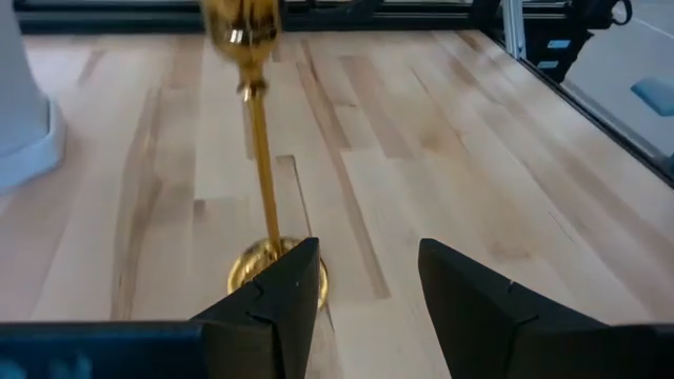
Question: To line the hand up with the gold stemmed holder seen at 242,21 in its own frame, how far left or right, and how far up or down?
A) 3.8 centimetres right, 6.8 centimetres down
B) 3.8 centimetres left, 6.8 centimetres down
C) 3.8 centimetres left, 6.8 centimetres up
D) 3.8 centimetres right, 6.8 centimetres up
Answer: C) 3.8 centimetres left, 6.8 centimetres up

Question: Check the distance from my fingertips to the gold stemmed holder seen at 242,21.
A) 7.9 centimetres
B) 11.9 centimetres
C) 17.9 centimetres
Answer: A) 7.9 centimetres

